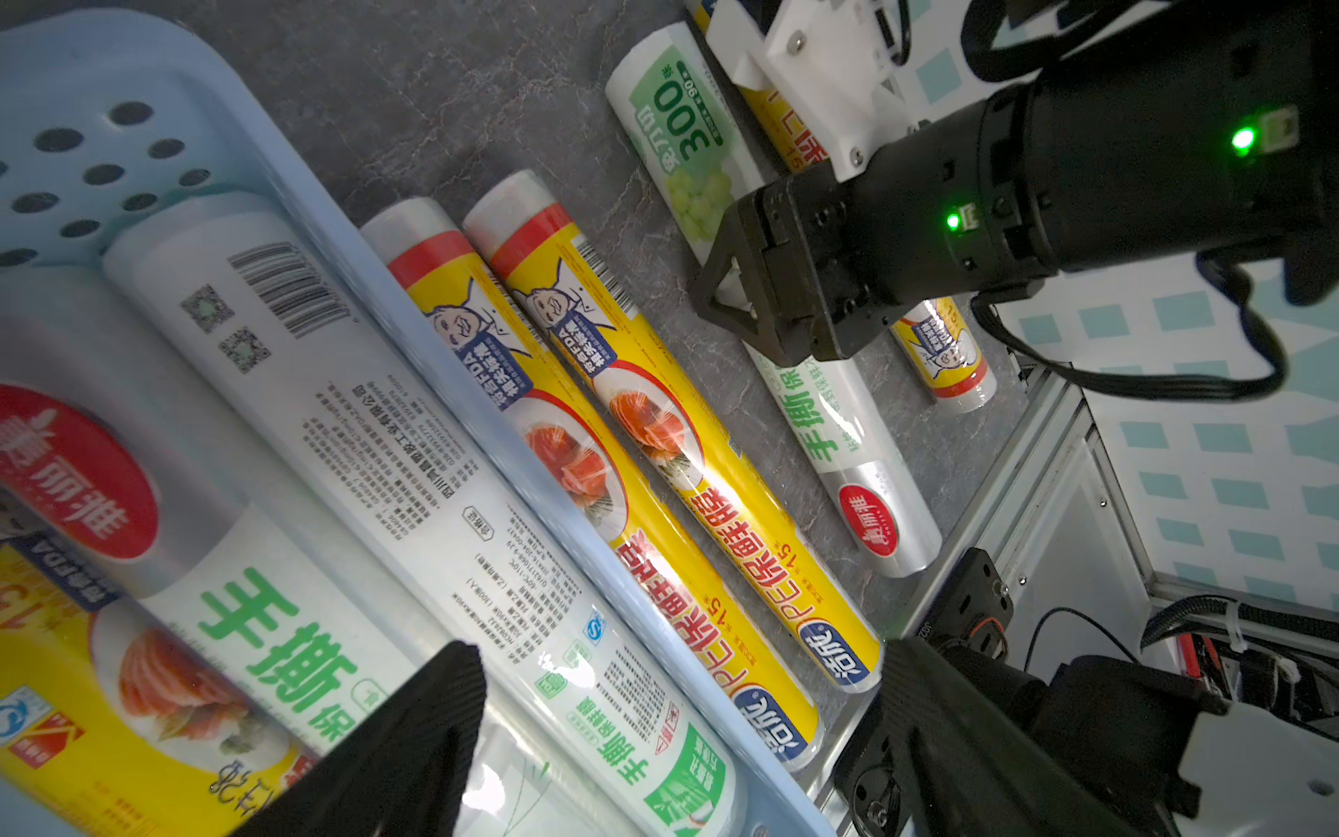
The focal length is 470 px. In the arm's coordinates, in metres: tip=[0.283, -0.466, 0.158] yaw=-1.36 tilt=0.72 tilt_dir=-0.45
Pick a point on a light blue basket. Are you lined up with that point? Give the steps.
Light blue basket: at (123, 100)
Spot straight below the gripper: (555, 565)
Gap right in the picture ≈ -0.109 m
Gap up in the picture ≈ 0.116 m
Picture right, in the arm's axes = (cos(yaw), sin(yaw)) = (cos(-1.36), sin(-1.36)) = (0.209, -0.978)
Picture up, in the arm's axes = (-sin(yaw), cos(yaw)) = (0.978, 0.209)
Move = gap right × picture right + gap up × picture up = -0.109 × (0.209, -0.978) + 0.116 × (0.978, 0.209) = (0.091, 0.131) m
Target = tip + move = (0.283, -0.466) + (0.091, 0.131) = (0.374, -0.335) m
Length of the move = √(0.091² + 0.131²) = 0.160 m
Lined up (within 0.02 m)? 0.160 ≥ 0.02, so no
